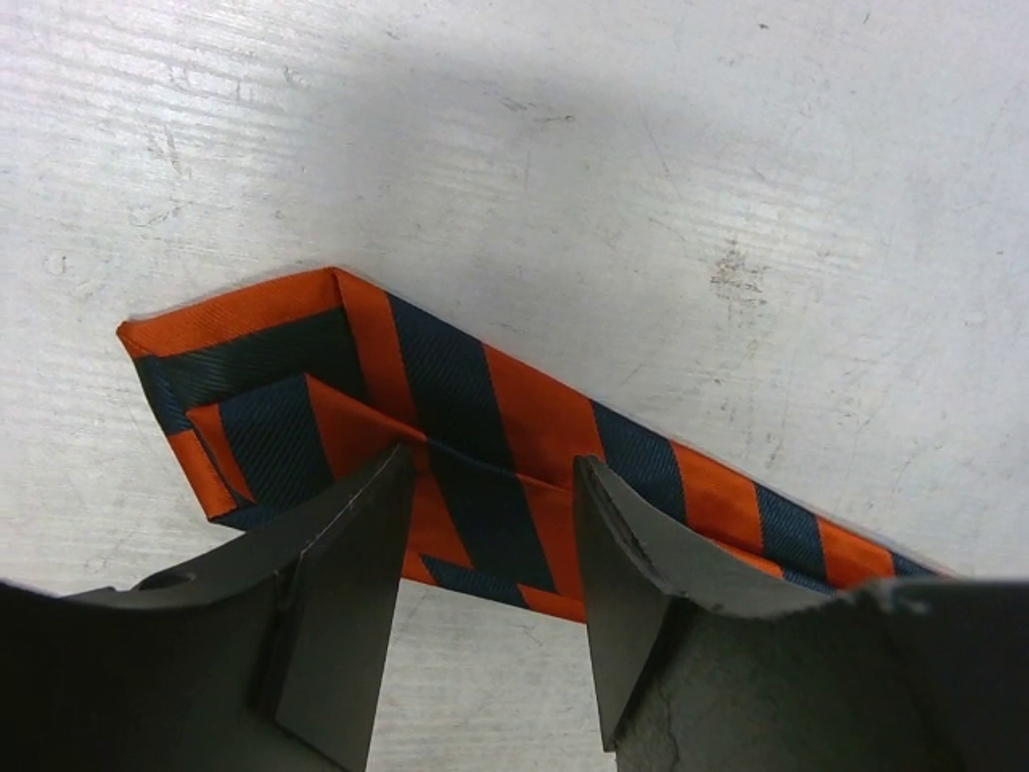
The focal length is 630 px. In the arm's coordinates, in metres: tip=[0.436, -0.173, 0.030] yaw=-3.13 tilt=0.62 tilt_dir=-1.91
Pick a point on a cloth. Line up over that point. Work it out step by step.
Cloth: pixel (280, 381)
Going straight down, the gripper lands at: (481, 447)
Offset right in the image: about -0.046 m
Offset up in the image: about 0.021 m
Image right, in the arm's axes = (cos(yaw), sin(yaw)) = (cos(-3.13), sin(-3.13)) = (-1.000, -0.012)
Image up, in the arm's axes = (-sin(yaw), cos(yaw)) = (0.012, -1.000)
Move = offset right * image right + offset up * image up = -0.046 * (-1.000, -0.012) + 0.021 * (0.012, -1.000) = (0.046, -0.020) m
New position = tip + move = (0.436, -0.173) + (0.046, -0.020) = (0.482, -0.193) m
Length of the move = sqrt(0.046^2 + (-0.020)^2) = 0.050 m
Lined up before the move (within 0.02 m)? 0.050 >= 0.02, so no
